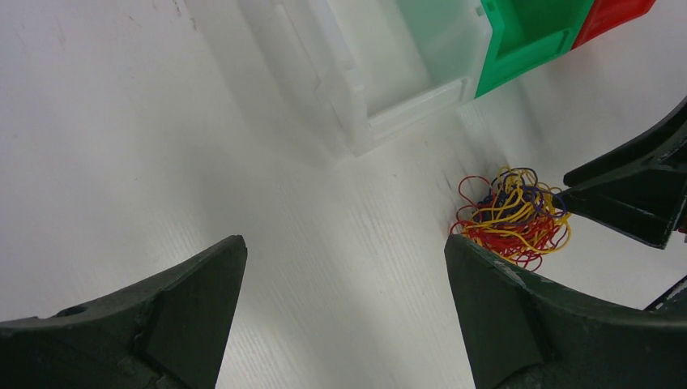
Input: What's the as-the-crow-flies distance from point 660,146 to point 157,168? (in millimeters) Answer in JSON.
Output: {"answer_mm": 355}
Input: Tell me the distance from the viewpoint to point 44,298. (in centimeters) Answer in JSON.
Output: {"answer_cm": 23.8}
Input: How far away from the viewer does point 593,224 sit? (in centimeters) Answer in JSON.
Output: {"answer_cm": 37.7}
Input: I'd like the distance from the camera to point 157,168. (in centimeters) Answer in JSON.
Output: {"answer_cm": 26.0}
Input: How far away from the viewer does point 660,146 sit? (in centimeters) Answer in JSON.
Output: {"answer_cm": 23.4}
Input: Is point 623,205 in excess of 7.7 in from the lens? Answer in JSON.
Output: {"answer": true}
